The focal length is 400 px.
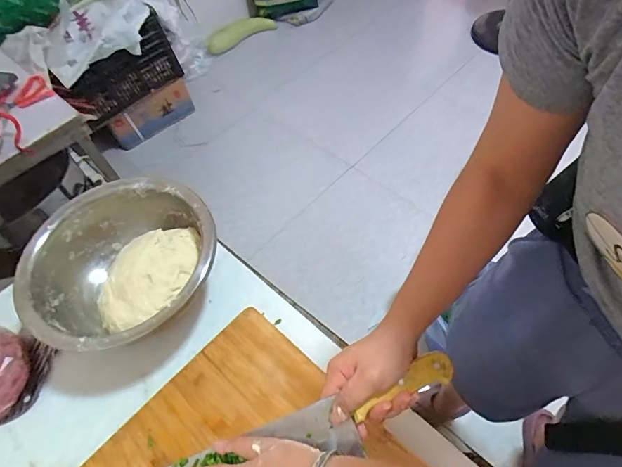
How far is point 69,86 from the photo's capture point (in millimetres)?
1648

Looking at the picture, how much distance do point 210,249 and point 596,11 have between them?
489 millimetres

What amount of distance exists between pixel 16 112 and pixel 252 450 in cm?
96.8

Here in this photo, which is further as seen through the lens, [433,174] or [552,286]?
[433,174]

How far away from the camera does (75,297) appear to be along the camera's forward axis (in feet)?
2.14

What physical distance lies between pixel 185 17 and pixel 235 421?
202.8cm

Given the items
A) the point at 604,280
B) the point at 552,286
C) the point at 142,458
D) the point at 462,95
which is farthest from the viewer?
the point at 462,95

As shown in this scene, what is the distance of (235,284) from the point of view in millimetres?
665

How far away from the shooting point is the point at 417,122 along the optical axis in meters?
1.87

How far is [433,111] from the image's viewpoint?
6.226ft

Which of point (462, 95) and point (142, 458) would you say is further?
point (462, 95)

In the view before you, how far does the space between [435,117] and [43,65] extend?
1.69 metres

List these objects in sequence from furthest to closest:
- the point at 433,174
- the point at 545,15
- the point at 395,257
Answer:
1. the point at 433,174
2. the point at 395,257
3. the point at 545,15

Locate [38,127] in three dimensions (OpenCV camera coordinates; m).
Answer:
(-0.635, -0.247, 0.960)

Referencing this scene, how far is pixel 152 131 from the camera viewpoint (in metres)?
2.03

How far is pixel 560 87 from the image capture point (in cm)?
28.1

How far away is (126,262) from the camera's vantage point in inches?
25.70

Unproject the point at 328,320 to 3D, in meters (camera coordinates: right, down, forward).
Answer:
(0.059, 0.283, 1.311)

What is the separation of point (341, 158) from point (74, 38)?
125.7 cm

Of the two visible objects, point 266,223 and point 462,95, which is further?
point 462,95

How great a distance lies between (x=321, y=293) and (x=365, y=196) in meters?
0.47

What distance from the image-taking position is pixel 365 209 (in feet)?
5.21

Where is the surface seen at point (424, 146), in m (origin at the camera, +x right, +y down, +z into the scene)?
(0.516, -0.392, 1.798)
